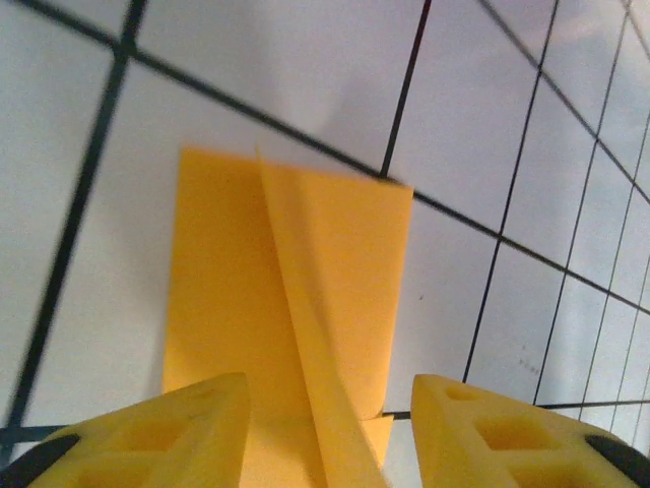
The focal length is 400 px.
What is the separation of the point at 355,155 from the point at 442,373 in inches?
4.89

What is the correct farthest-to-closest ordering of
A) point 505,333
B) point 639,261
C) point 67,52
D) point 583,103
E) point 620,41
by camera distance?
point 639,261 > point 620,41 > point 583,103 > point 505,333 > point 67,52

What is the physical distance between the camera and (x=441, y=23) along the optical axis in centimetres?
17.4

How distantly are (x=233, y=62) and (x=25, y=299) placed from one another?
0.09 meters

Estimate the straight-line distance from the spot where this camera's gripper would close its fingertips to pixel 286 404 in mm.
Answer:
61

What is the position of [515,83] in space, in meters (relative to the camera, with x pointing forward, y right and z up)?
(0.215, 0.104, 0.088)

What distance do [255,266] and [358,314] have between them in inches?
2.06

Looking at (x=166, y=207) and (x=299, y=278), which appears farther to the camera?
(x=299, y=278)

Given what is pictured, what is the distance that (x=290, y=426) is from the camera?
15.0cm

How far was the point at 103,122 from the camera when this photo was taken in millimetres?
101

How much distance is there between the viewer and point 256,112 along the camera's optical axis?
127 millimetres

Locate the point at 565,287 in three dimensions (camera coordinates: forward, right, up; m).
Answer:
(0.290, 0.176, -0.030)

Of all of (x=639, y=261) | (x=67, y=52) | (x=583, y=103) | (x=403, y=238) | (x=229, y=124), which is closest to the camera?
(x=67, y=52)

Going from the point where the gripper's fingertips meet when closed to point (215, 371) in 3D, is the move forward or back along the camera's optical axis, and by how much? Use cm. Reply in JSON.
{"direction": "forward", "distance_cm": 3.5}

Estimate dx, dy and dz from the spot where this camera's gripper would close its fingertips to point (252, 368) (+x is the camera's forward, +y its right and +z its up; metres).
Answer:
(0.043, -0.026, -0.007)

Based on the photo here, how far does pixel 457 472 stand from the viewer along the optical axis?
6.5cm

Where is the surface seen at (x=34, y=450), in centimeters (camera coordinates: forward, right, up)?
(6.0, -4.4, -3.1)

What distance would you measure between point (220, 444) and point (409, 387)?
139 mm

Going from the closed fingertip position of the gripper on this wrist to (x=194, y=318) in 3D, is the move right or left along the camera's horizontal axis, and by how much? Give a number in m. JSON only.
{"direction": "left", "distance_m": 0.041}

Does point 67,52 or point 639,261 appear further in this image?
point 639,261

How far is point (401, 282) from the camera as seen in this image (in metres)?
0.18

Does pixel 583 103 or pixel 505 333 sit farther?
pixel 583 103

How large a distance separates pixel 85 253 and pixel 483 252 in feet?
0.61

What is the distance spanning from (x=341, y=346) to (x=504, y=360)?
5.46 inches

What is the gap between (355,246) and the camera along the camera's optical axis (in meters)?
0.16

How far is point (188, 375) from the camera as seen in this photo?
0.12 metres

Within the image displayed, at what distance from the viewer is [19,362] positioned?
0.318 ft
